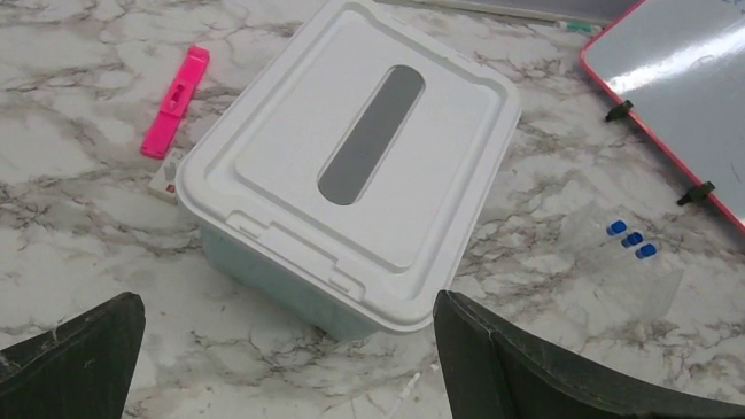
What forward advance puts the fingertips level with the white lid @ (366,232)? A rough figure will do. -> 6in
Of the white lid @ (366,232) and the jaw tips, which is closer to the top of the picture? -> the white lid @ (366,232)
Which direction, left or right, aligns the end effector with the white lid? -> right
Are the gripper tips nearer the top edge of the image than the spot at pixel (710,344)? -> yes
